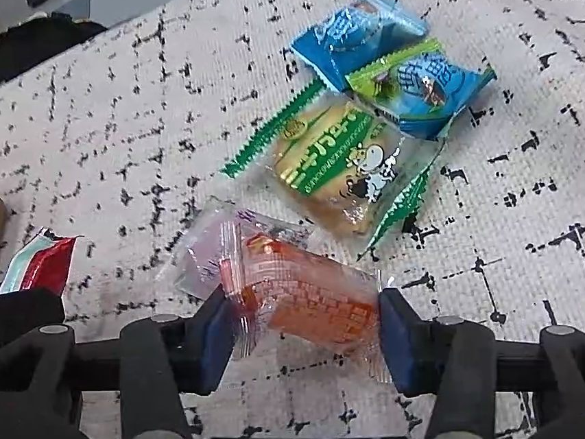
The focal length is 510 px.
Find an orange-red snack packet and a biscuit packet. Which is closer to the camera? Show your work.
Orange-red snack packet: at (297, 292), depth ≈ 13.0 cm
Biscuit packet: at (350, 171), depth ≈ 20.4 cm
Compare the depths: 13.0 < 20.4
Closer: orange-red snack packet
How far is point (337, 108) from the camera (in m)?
0.22
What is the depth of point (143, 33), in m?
0.34
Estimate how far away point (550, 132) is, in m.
0.19
